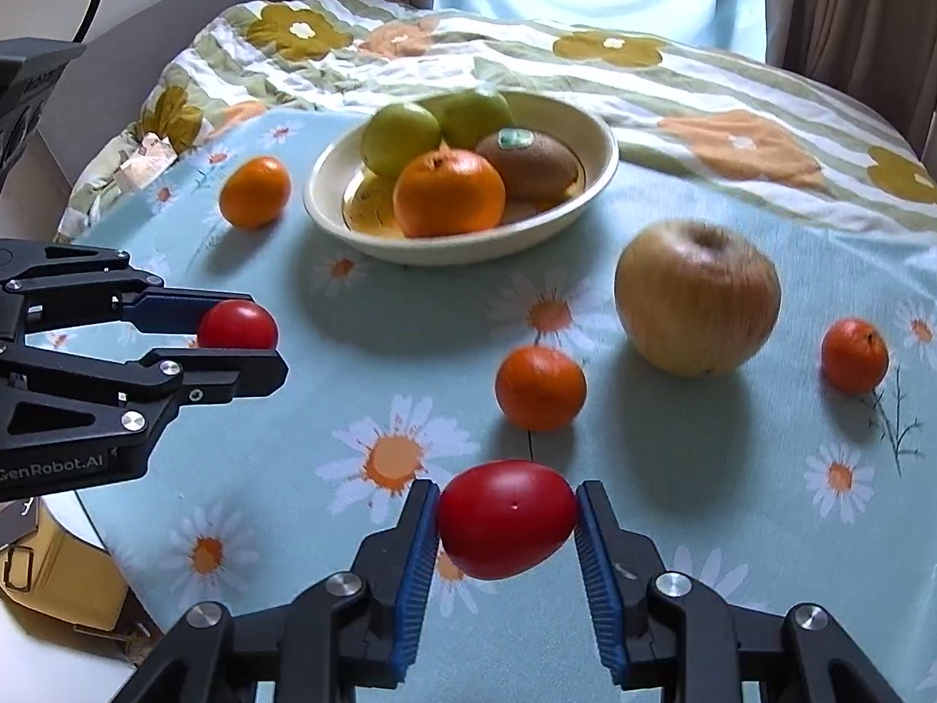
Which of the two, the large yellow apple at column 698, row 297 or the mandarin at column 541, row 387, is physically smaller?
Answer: The mandarin.
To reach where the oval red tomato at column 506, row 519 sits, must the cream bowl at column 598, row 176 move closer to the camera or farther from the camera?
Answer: Closer.
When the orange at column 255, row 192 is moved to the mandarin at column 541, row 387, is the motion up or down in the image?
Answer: Down.
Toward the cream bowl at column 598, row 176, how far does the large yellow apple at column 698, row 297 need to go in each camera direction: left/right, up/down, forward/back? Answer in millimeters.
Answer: Left 17 millimetres, up 84 millimetres and forward 86 millimetres.
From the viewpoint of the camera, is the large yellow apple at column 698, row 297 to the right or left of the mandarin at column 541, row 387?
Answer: Right.
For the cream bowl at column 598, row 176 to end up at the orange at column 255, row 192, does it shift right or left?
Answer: Left.
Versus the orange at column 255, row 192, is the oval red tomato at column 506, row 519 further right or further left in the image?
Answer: Right.
